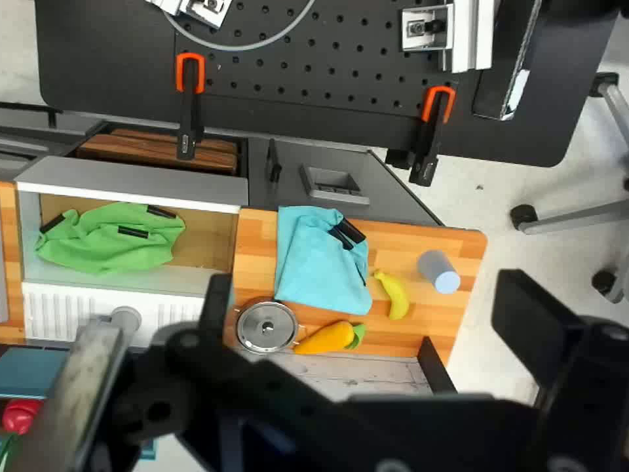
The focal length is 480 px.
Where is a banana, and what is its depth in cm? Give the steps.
Position in the image: (394, 287)
Edge pixels: (386, 273), (402, 317)
Size in the image = sqrt((402 - 386)**2 + (317 - 273)**2) = 47 px
Physical size ~ 7.8 cm
Depth = focal length * physical size / size in the image = 480 * 7.8 / 47 = 79.7 cm
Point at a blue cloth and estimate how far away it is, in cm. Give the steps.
Position in the image: (318, 280)
Edge pixels: (277, 257), (366, 262)
Size in the image = sqrt((366 - 277)**2 + (262 - 257)**2) = 89 px
Physical size ~ 13.8 cm
Depth = focal length * physical size / size in the image = 480 * 13.8 / 89 = 74.4 cm
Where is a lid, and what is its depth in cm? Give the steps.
Position in the image: (266, 326)
Edge pixels: (237, 334), (296, 319)
Size in the image = sqrt((296 - 237)**2 + (334 - 319)**2) = 61 px
Physical size ~ 10.0 cm
Depth = focal length * physical size / size in the image = 480 * 10.0 / 61 = 78.7 cm
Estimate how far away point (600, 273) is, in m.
1.416
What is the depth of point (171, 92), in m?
0.533
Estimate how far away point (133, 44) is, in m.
0.512
